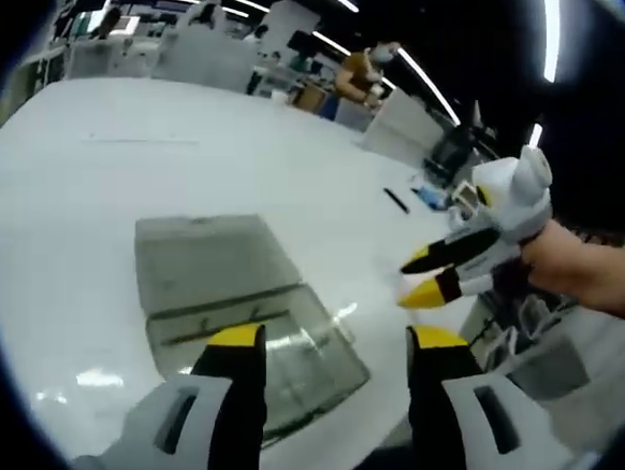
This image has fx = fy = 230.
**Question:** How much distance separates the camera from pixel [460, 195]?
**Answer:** 1.031 m

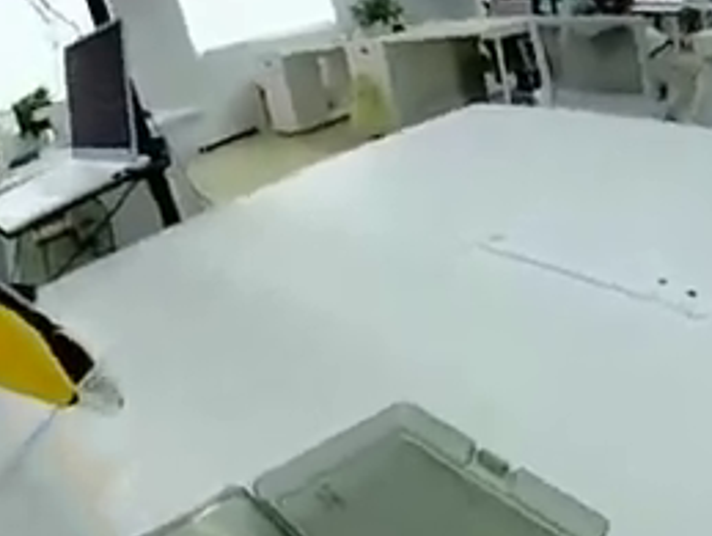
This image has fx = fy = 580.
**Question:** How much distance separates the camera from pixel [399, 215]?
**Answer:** 0.754 m

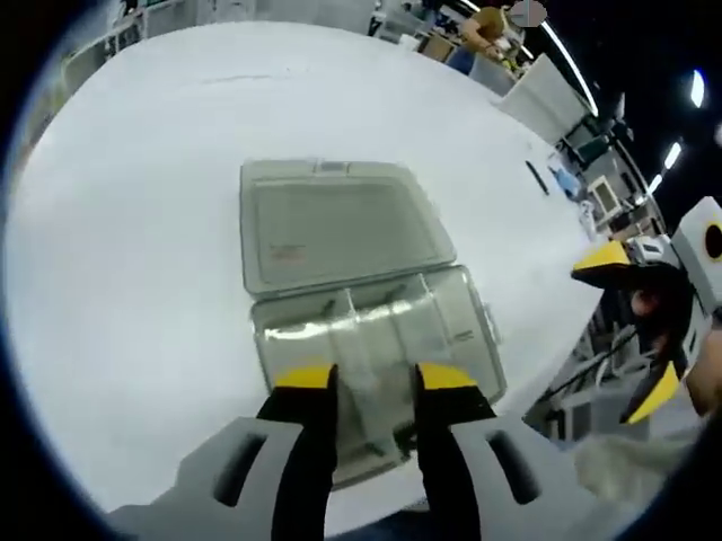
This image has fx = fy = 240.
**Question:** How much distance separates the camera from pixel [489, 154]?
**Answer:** 0.429 m

